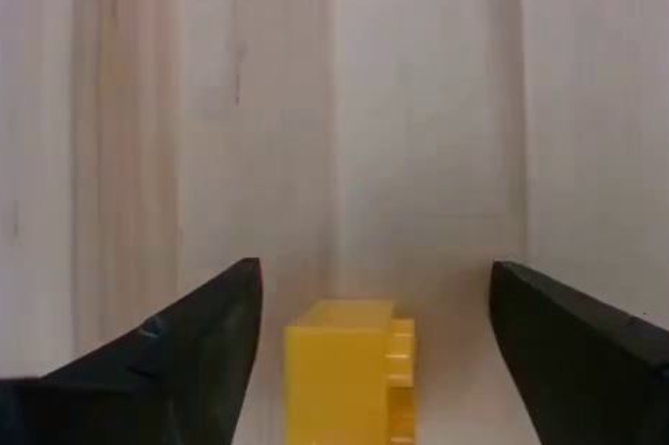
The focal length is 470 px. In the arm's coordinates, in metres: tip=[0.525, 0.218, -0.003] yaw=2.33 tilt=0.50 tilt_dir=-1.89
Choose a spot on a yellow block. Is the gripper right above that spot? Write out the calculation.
Yellow block: at (350, 344)
Going straight down, the gripper lands at: (389, 282)
Error right in the image ≈ -0.001 m
Error up in the image ≈ -0.007 m
Image right, in the arm's axes = (cos(yaw), sin(yaw)) = (cos(2.33), sin(2.33)) = (-0.688, 0.725)
Image up, in the arm's axes = (-sin(yaw), cos(yaw)) = (-0.725, -0.688)
Move = error right × image right + error up × image up = -0.001 × (-0.688, 0.725) + (-0.007) × (-0.725, -0.688) = (0.006, 0.004) m
Goal = tip + move = (0.525, 0.218) + (0.006, 0.004) = (0.531, 0.222) m
Distance to move = √(0.006² + 0.004²) = 0.007 m
Lined up (within 0.02 m)? 0.007 < 0.02, so yes
